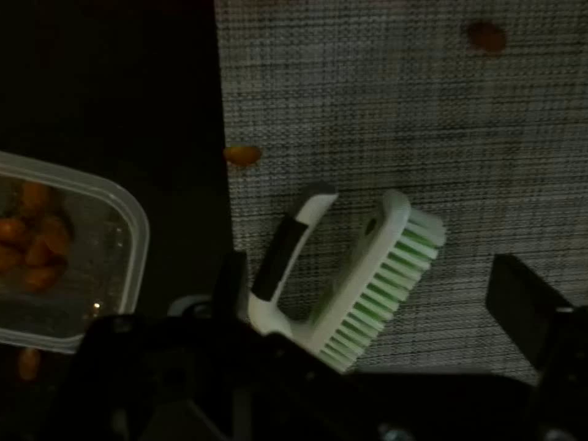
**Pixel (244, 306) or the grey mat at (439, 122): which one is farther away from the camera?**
It would be the grey mat at (439, 122).

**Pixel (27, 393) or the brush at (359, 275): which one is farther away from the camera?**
It would be pixel (27, 393).

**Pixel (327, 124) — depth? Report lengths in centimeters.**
It's roughly 21.3 centimeters from the lens.

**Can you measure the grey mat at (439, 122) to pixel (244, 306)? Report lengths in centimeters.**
Somewhere around 13.6 centimeters.

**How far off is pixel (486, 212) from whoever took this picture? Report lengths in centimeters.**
Looks like 24.2 centimeters.

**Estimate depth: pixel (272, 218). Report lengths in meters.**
0.230 meters.

